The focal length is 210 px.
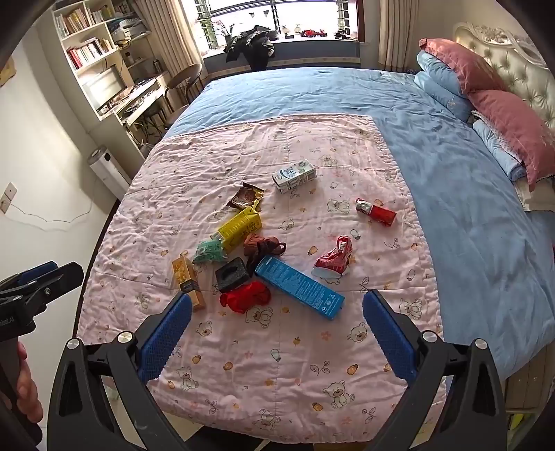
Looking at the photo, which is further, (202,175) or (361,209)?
(202,175)

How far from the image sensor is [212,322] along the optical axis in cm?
41.1

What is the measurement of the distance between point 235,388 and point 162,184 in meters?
0.687

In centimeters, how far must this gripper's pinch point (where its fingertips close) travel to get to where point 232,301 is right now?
29.7

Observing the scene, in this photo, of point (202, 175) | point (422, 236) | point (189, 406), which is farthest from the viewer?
point (202, 175)

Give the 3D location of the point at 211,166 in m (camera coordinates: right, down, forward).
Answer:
(-0.223, -0.229, 0.682)

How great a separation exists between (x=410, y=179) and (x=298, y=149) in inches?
14.57

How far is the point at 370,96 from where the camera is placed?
88.2cm

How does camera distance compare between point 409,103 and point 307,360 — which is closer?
point 307,360

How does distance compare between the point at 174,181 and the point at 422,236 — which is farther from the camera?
the point at 174,181

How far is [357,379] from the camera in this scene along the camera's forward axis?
0.304 meters

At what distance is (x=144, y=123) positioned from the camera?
1.650 m

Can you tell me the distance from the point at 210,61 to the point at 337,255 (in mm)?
2217

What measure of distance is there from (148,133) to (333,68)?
6.035 ft

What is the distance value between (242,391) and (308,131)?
2.621ft

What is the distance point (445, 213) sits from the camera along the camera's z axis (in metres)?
0.458

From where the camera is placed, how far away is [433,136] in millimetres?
649

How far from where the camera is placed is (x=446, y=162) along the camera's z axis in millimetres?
560

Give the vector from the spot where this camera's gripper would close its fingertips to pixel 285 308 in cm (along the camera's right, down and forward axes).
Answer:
(1.9, 11.5, 27.9)

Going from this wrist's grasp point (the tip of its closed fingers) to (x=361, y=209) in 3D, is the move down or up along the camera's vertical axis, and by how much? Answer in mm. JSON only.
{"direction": "up", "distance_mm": 93}

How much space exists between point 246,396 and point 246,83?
157.0cm

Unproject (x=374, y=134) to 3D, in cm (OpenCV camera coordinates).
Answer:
(35.2, -35.5, 64.9)

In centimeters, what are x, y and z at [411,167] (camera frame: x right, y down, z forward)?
(43.7, -21.1, 56.2)

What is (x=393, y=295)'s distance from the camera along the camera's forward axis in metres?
0.376

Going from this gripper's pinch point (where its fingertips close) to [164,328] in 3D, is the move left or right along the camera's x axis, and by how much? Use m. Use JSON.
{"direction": "left", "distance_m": 0.054}

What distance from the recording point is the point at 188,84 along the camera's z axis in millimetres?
1133

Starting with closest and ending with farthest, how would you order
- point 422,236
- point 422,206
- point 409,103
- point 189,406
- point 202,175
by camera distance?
point 189,406
point 422,236
point 422,206
point 202,175
point 409,103
